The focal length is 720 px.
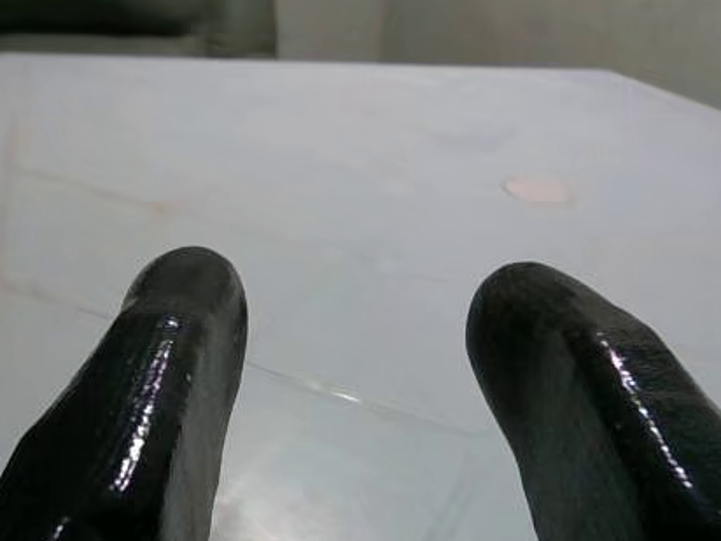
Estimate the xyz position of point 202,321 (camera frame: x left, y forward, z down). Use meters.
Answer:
(0.017, 0.077, 0.005)

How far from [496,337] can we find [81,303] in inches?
10.60

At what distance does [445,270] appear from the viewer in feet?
1.295

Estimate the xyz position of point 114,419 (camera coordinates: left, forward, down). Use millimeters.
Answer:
(22, 62, 13)

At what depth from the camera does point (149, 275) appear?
8.8 centimetres

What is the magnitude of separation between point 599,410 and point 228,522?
0.181 metres

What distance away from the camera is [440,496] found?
249mm

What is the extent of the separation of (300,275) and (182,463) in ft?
1.004

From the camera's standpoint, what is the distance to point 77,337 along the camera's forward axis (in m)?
0.301

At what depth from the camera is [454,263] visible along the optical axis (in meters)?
0.402

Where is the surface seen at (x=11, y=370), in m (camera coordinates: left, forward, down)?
(0.139, 0.276, 0.040)

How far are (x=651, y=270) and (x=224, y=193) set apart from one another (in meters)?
0.261

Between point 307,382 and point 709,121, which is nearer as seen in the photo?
point 307,382

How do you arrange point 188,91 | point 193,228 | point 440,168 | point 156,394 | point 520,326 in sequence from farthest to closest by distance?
point 188,91 → point 440,168 → point 193,228 → point 520,326 → point 156,394

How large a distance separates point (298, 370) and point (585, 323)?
0.228 meters

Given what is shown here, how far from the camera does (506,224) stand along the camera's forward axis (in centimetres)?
45.8

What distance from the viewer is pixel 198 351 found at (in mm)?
72

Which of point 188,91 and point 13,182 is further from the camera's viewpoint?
point 188,91

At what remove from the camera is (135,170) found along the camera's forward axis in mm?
469

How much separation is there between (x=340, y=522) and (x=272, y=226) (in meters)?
0.217

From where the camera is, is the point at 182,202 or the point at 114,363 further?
the point at 182,202

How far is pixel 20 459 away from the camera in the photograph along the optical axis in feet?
0.201

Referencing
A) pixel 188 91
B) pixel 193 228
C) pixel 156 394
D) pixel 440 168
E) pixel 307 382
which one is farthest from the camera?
pixel 188 91
